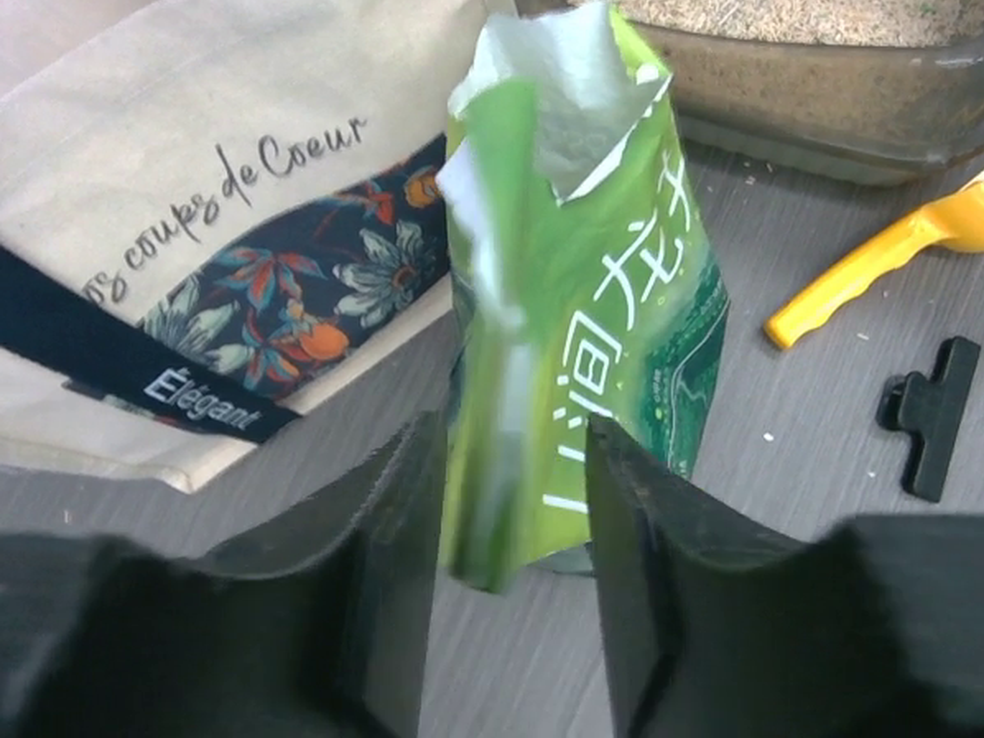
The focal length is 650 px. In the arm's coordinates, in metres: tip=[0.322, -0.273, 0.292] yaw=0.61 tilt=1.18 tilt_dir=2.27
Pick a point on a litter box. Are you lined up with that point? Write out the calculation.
Litter box: at (882, 116)
Going straight down, the gripper lands at: (564, 461)
Error right in the picture ≈ 0.162 m
Error up in the picture ≈ 0.194 m
Picture right, in the arm's axes = (cos(yaw), sin(yaw)) = (cos(0.61), sin(0.61)) = (0.820, 0.573)
Picture up, in the arm's axes = (-sin(yaw), cos(yaw)) = (-0.573, 0.820)
Move = error right × picture right + error up × picture up = 0.162 × (0.820, 0.573) + 0.194 × (-0.573, 0.820) = (0.022, 0.252) m
Target = tip + move = (0.322, -0.273) + (0.022, 0.252) = (0.344, -0.021) m
Distance to move = √(0.022² + 0.252²) = 0.253 m
Lined up (within 0.02 m)? 0.253 ≥ 0.02, so no
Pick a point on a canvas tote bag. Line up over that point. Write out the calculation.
Canvas tote bag: at (224, 234)
Going straight down, the gripper lands at: (564, 461)
Error right in the picture ≈ -0.174 m
Error up in the picture ≈ 0.121 m
Picture right, in the arm's axes = (cos(yaw), sin(yaw)) = (cos(0.61), sin(0.61)) = (0.820, 0.573)
Picture up, in the arm's axes = (-sin(yaw), cos(yaw)) = (-0.573, 0.820)
Move = error right × picture right + error up × picture up = -0.174 × (0.820, 0.573) + 0.121 × (-0.573, 0.820) = (-0.212, 0.000) m
Target = tip + move = (0.322, -0.273) + (-0.212, 0.000) = (0.110, -0.273) m
Distance to move = √((-0.212)² + 0.000²) = 0.212 m
Lined up to begin with (within 0.02 m)? 0.212 ≥ 0.02, so no
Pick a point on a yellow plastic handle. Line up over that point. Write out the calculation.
Yellow plastic handle: at (891, 251)
Going straight down, the gripper lands at: (564, 461)
Error right in the picture ≈ 0.174 m
Error up in the picture ≈ 0.137 m
Picture right, in the arm's axes = (cos(yaw), sin(yaw)) = (cos(0.61), sin(0.61)) = (0.820, 0.573)
Picture up, in the arm's axes = (-sin(yaw), cos(yaw)) = (-0.573, 0.820)
Move = error right × picture right + error up × picture up = 0.174 × (0.820, 0.573) + 0.137 × (-0.573, 0.820) = (0.064, 0.212) m
Target = tip + move = (0.322, -0.273) + (0.064, 0.212) = (0.386, -0.061) m
Distance to move = √(0.064² + 0.212²) = 0.221 m
Lined up to begin with (within 0.02 m)? 0.221 ≥ 0.02, so no
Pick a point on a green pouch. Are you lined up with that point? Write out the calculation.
Green pouch: at (598, 152)
Going straight down, the gripper lands at: (564, 461)
Error right in the picture ≈ 0.019 m
Error up in the picture ≈ 0.098 m
Picture right, in the arm's axes = (cos(yaw), sin(yaw)) = (cos(0.61), sin(0.61)) = (0.820, 0.573)
Picture up, in the arm's axes = (-sin(yaw), cos(yaw)) = (-0.573, 0.820)
Move = error right × picture right + error up × picture up = 0.019 × (0.820, 0.573) + 0.098 × (-0.573, 0.820) = (-0.041, 0.091) m
Target = tip + move = (0.322, -0.273) + (-0.041, 0.091) = (0.281, -0.182) m
Distance to move = √((-0.041)² + 0.091²) = 0.100 m
Lined up (within 0.02 m)? 0.100 ≥ 0.02, so no
